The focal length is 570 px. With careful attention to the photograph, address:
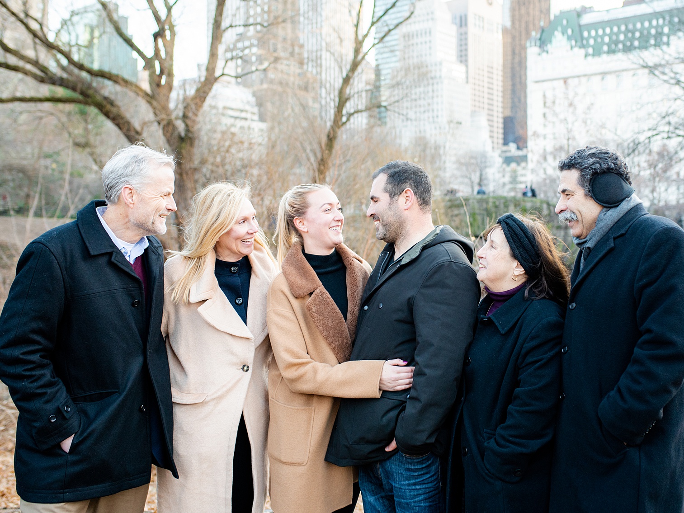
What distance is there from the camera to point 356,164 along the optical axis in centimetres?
1014

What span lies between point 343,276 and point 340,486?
1041mm

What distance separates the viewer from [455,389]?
2.39 m

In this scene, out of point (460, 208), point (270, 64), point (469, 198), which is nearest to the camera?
point (270, 64)

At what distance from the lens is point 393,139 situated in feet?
50.0

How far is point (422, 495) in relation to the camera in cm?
254

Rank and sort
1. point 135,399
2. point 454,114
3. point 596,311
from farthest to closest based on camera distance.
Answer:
point 454,114
point 135,399
point 596,311

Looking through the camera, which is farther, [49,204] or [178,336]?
[49,204]

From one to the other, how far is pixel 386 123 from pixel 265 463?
45.4ft

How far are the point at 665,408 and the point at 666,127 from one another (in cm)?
1468

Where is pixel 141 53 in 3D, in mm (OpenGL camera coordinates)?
(-3224, 3271, -9258)

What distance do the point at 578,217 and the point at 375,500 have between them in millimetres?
1598

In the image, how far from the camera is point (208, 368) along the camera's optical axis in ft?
9.28

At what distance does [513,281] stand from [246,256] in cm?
144

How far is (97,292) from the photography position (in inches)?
98.5

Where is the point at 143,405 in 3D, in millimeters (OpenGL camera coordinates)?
(-907, -684, -2635)

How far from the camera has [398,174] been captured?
2.72 m

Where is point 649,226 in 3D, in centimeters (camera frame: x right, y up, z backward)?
(114, 11, -208)

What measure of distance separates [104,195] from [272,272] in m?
0.95

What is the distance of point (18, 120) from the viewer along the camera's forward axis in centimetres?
1747

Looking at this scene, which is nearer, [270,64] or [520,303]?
[520,303]

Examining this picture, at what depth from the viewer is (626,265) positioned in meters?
2.10

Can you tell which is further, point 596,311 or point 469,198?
point 469,198
